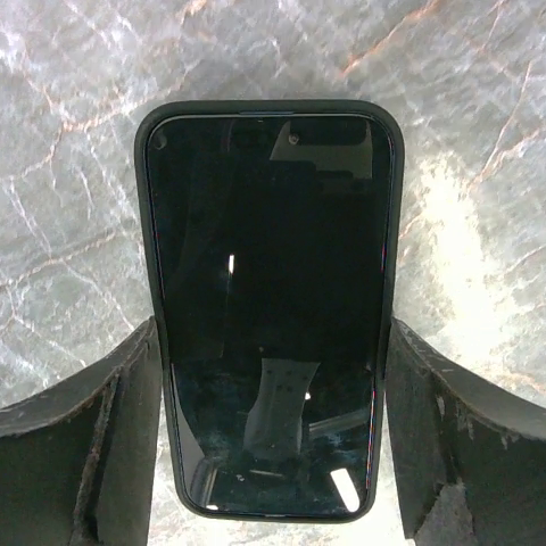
- Tell me the width of the phone at (269, 228) in the real world. [centimeters] Return JSON.
- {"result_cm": 7.4}
